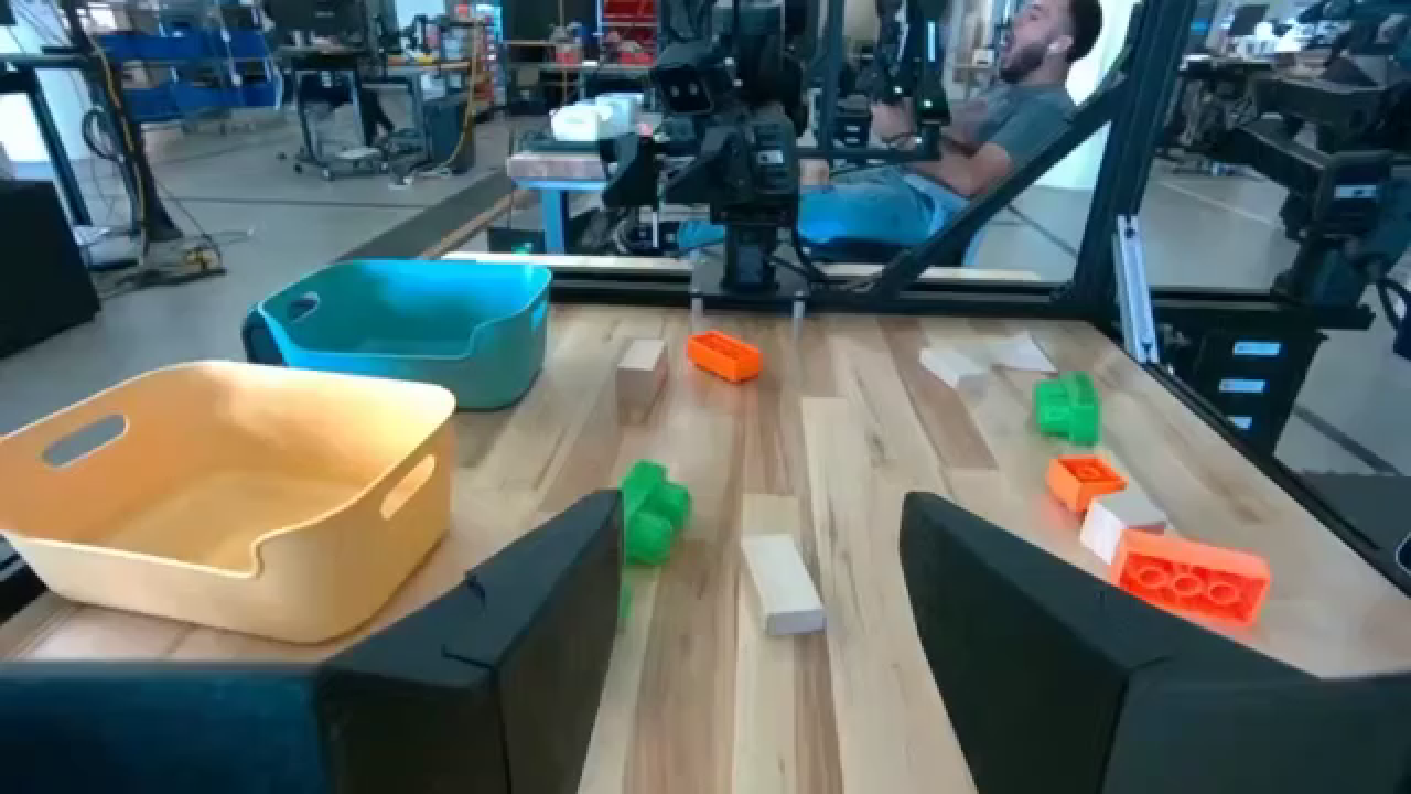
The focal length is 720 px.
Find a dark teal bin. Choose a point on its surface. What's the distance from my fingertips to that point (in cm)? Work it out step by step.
Where the fingertips would meet: at (777, 529), depth ≈ 11.0 cm
Dark teal bin: at (389, 318), depth ≈ 65.5 cm
Forward = object depth − fingertip depth = 65.5 − 11.0 = 54.5 cm
Right of the fingertips ≈ -30.6 cm
Down from the fingertips ≈ -9.8 cm
Distance = √(forward² + right² + down²) = √(54.5² + (-30.6)² + (-9.8)²) = 63.3 cm
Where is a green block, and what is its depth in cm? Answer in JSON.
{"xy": [1065, 395], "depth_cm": 53.5}
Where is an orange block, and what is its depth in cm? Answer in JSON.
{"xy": [1202, 581], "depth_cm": 36.1}
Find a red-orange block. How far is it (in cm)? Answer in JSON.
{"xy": [1085, 477], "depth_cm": 44.3}
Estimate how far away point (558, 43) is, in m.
4.147
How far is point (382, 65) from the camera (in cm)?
424.4
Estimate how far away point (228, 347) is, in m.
2.731
